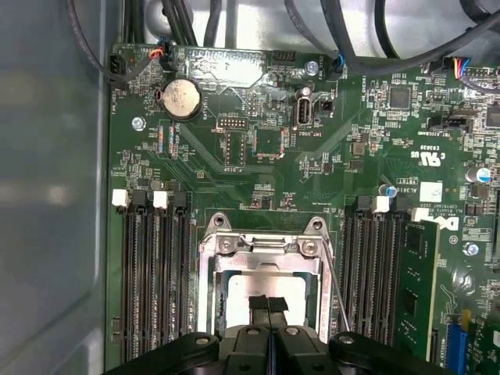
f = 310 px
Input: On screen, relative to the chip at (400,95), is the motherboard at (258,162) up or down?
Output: down
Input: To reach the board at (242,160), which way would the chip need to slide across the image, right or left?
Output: left
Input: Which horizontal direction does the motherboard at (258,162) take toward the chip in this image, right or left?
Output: right
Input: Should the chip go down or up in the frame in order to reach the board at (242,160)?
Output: down
